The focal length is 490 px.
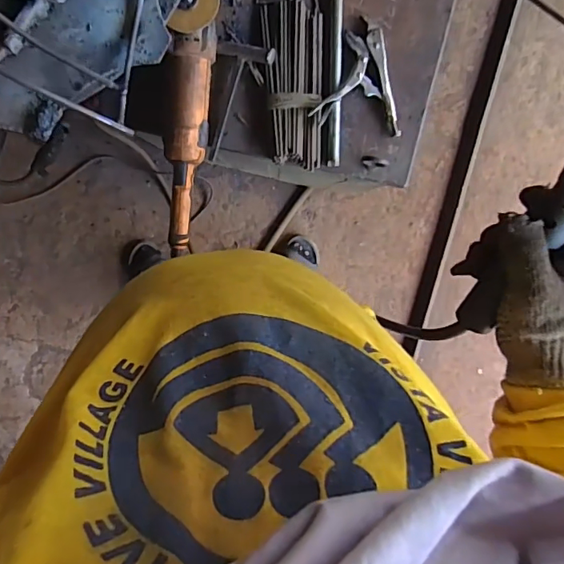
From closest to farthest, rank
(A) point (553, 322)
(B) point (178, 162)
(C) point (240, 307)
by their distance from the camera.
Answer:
1. (C) point (240, 307)
2. (A) point (553, 322)
3. (B) point (178, 162)

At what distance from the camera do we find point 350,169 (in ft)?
2.450

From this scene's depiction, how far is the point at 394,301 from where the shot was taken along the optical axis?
1319 mm

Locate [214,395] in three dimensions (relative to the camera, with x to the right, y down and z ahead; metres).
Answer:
(-0.035, 0.055, 0.242)

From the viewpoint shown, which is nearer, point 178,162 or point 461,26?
point 178,162

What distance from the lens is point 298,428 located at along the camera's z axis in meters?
0.227

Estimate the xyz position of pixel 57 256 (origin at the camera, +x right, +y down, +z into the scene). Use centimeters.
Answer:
(-61.5, -7.2, 125.2)

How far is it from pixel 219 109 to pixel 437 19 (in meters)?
0.339

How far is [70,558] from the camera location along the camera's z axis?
158 millimetres

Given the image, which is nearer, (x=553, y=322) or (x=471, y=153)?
(x=553, y=322)

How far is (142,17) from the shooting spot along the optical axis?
0.403 m

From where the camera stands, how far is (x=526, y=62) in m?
1.253

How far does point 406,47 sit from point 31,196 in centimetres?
96.8

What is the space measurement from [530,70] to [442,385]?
2.704 ft

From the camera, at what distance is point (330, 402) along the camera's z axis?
246 millimetres

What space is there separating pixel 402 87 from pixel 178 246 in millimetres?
404

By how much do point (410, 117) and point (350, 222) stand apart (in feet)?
1.837

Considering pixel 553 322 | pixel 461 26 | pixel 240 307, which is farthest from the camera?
pixel 461 26

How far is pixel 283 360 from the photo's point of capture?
261 millimetres

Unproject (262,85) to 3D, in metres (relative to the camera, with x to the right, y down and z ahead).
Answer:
(-0.033, -0.298, 0.712)

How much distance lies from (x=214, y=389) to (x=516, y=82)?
4.278 feet

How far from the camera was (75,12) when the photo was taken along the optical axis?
403 millimetres
